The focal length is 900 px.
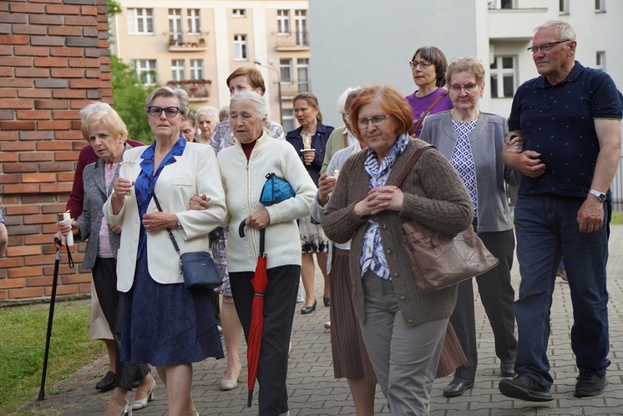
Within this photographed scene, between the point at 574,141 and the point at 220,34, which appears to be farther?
the point at 220,34

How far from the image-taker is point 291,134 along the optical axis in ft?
32.9

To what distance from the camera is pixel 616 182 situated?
117ft

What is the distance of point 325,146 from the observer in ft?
32.0

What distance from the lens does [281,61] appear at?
6950 cm

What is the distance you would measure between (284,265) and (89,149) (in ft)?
6.68

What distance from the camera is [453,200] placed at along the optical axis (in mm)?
4195

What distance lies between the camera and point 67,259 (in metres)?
10.1

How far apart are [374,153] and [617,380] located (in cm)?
265

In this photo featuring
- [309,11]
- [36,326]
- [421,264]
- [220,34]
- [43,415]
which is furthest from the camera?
[220,34]

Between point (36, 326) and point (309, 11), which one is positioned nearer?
point (36, 326)

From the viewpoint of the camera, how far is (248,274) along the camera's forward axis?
5.65 m

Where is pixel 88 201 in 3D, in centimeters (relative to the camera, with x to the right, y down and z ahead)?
(-158, -4, 640)

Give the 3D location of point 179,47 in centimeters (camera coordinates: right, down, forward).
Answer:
(-971, -1186, 6663)

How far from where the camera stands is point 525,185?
19.0 ft

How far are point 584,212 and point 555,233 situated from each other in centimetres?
32

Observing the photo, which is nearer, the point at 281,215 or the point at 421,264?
the point at 421,264

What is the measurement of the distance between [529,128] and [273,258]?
71.8 inches

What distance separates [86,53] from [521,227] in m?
5.93

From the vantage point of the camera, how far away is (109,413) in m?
5.76

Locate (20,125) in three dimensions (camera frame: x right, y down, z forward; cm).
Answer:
(-312, -88, 967)

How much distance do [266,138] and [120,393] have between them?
1.90 m

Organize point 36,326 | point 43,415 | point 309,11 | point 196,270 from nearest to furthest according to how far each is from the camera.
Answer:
point 196,270 → point 43,415 → point 36,326 → point 309,11
